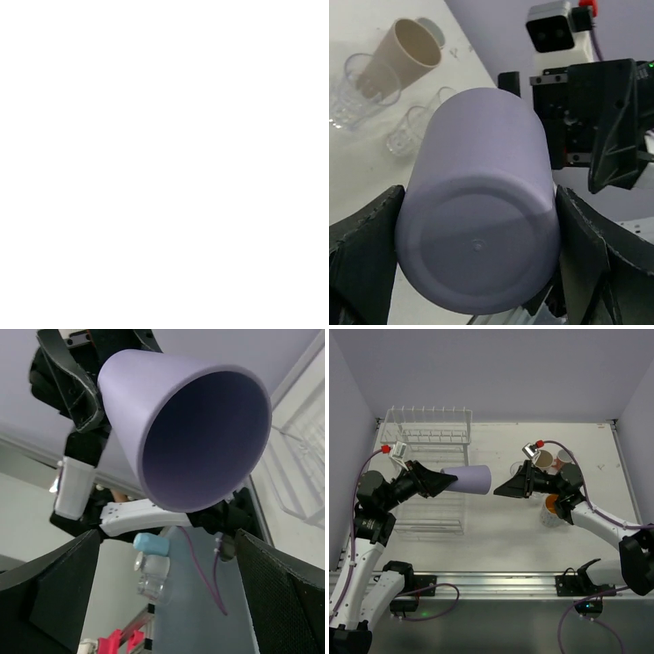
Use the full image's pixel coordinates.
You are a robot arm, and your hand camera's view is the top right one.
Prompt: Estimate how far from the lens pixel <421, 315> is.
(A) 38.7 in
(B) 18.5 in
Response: B

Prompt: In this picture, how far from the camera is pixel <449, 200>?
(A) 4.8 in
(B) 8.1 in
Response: A

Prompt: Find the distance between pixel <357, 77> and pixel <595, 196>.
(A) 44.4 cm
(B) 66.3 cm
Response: B

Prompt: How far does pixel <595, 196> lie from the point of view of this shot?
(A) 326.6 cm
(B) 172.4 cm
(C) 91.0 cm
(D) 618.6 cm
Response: C

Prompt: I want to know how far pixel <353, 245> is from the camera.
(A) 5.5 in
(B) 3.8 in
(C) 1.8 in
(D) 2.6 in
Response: B

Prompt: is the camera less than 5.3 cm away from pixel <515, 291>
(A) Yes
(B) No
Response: B

